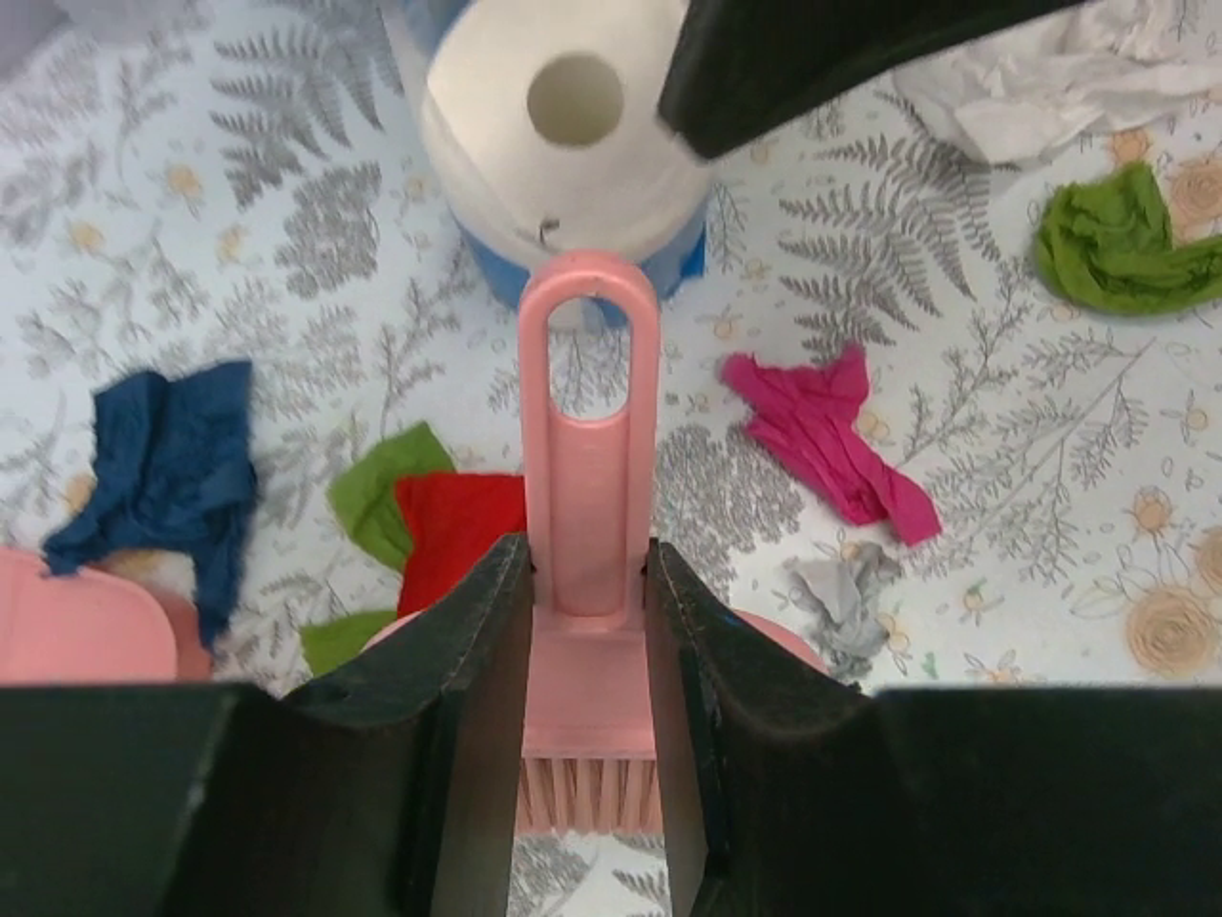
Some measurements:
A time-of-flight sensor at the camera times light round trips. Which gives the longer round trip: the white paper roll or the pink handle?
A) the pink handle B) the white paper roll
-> B) the white paper roll
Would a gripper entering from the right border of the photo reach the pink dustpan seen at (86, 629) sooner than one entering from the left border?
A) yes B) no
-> B) no
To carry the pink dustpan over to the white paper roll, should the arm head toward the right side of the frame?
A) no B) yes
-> B) yes
